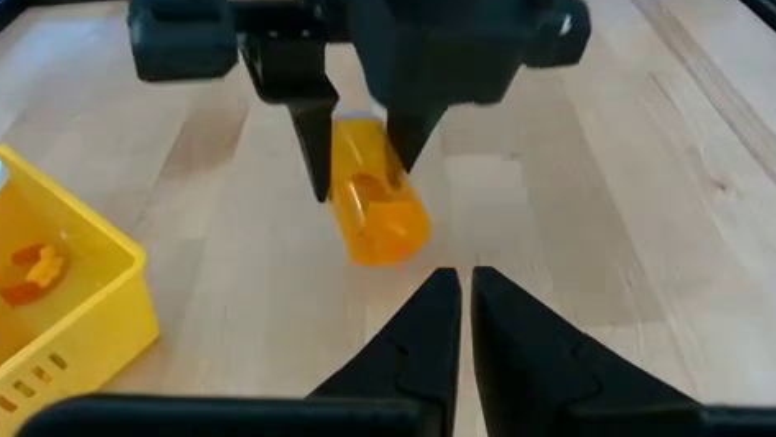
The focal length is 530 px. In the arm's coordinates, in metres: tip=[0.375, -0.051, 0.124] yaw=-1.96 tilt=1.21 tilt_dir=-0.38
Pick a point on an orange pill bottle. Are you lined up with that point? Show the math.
Orange pill bottle: pixel (368, 197)
Spot straight below the gripper: below the image
Offset right in the image ≈ -0.028 m
Offset up in the image ≈ 0.116 m
Image right, in the arm's axes = (cos(yaw), sin(yaw)) = (cos(-1.96), sin(-1.96)) = (-0.379, -0.925)
Image up, in the arm's axes = (-sin(yaw), cos(yaw)) = (0.925, -0.379)
Move = offset right × image right + offset up × image up = -0.028 × (-0.379, -0.925) + 0.116 × (0.925, -0.379) = (0.118, -0.018) m
Goal = tip + move = (0.375, -0.051) + (0.118, -0.018) = (0.493, -0.069) m
Length of the move = √(0.118² + (-0.018)²) = 0.119 m
Lined up (within 0.02 m)? 0.119 ≥ 0.02, so no
